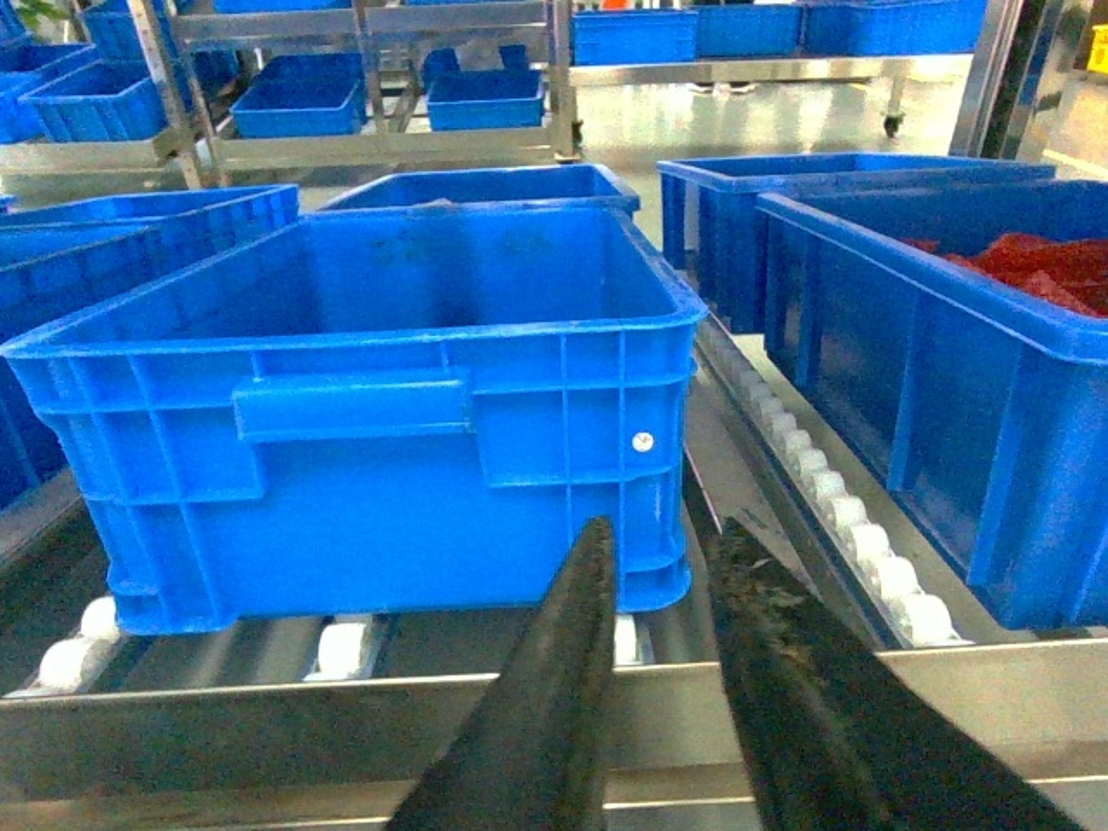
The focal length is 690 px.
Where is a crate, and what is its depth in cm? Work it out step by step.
Location: (348, 450)
Edge pixels: (38, 417), (688, 385)
Size in pixels = sqrt((688 - 38)^2 + (417 - 385)^2) = 651 px
Actual size: about 30.1 cm
Depth = focal length * actual size / size in pixels = 690 * 30.1 / 651 = 31.9 cm
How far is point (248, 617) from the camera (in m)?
0.370
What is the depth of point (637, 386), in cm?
31.2
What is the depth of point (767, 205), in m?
0.655
